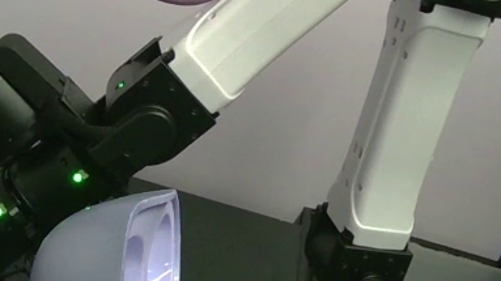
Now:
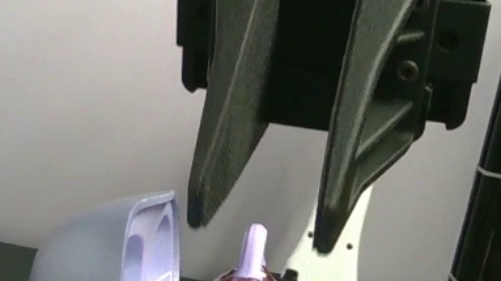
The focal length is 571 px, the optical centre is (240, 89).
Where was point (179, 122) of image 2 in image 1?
hidden
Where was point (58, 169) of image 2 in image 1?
hidden
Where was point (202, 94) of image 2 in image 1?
hidden
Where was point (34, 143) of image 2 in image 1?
[102, 63]
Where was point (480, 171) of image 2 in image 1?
out of view
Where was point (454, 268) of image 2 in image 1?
out of view
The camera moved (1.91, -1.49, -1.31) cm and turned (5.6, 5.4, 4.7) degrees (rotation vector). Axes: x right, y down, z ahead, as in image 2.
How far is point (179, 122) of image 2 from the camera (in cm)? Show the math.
In image 1: hidden, so can't triangulate
Estimated depth ≈ 78.3 cm
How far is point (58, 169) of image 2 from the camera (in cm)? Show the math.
In image 1: hidden, so can't triangulate
Estimated depth ≈ 80.0 cm
